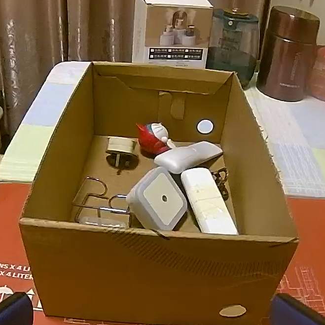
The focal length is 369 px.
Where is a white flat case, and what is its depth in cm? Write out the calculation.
Position in the image: (208, 207)
Edge pixels: (192, 211), (221, 197)
Size in pixels = √((221 - 192)² + (211 - 197)²) = 32 px
True size ≈ 3.9 cm
Depth = focal length · true size / size in pixels = 369 · 3.9 / 32 = 45.0 cm
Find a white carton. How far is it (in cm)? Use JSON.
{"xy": [170, 28], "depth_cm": 65.0}
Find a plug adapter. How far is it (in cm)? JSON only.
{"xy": [121, 150], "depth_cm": 50.4}
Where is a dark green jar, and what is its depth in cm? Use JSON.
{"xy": [233, 41], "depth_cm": 68.8}
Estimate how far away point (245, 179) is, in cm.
42.3
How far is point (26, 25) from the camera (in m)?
1.494
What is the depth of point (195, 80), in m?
0.515
